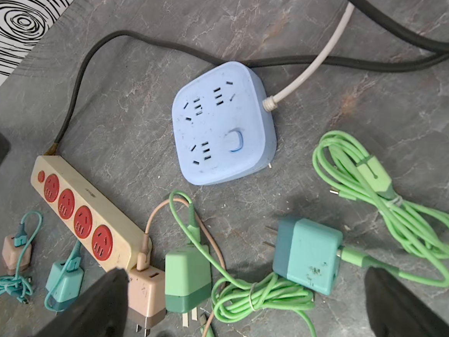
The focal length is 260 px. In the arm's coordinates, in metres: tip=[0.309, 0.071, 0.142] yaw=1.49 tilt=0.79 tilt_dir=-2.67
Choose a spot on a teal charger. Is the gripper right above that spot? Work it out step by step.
Teal charger: at (309, 260)
Spot straight below the gripper: (318, 233)
Gap right in the picture ≈ -0.008 m
Gap up in the picture ≈ -0.019 m
Picture right, in the arm's axes = (cos(yaw), sin(yaw)) = (cos(1.49), sin(1.49)) = (0.081, 0.997)
Picture up, in the arm's axes = (-sin(yaw), cos(yaw)) = (-0.997, 0.081)
Move = gap right × picture right + gap up × picture up = -0.008 × (0.081, 0.997) + (-0.019) × (-0.997, 0.081) = (0.018, -0.010) m
Target = tip + move = (0.309, 0.071) + (0.018, -0.010) = (0.327, 0.061) m
Length of the move = √(0.018² + (-0.010)²) = 0.021 m
Lined up (within 0.02 m)? 0.021 ≥ 0.02, so no
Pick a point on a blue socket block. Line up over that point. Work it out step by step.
Blue socket block: at (225, 124)
Spot straight below the gripper: (318, 233)
Gap right in the picture ≈ -0.078 m
Gap up in the picture ≈ 0.083 m
Picture right, in the arm's axes = (cos(yaw), sin(yaw)) = (cos(1.49), sin(1.49)) = (0.081, 0.997)
Picture up, in the arm's axes = (-sin(yaw), cos(yaw)) = (-0.997, 0.081)
Move = gap right × picture right + gap up × picture up = -0.078 × (0.081, 0.997) + 0.083 × (-0.997, 0.081) = (-0.089, -0.071) m
Target = tip + move = (0.309, 0.071) + (-0.089, -0.071) = (0.220, 0.000) m
Length of the move = √((-0.089)² + (-0.071)²) = 0.114 m
Lined up already (within 0.02 m)? 0.114 ≥ 0.02, so no
